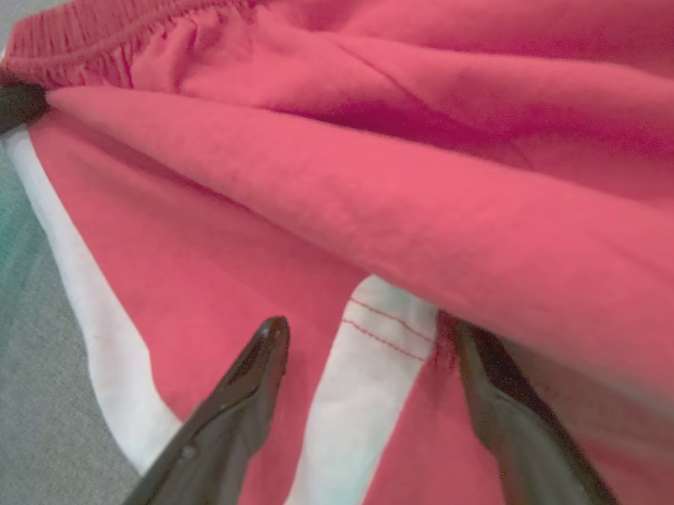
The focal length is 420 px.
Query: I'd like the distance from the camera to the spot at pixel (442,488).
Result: Somewhere near 0.083 metres.
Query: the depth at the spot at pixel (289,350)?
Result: Its depth is about 0.107 metres.
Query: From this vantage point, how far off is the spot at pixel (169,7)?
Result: About 0.134 metres.
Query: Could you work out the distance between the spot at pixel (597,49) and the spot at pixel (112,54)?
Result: Straight line: 0.137 metres.
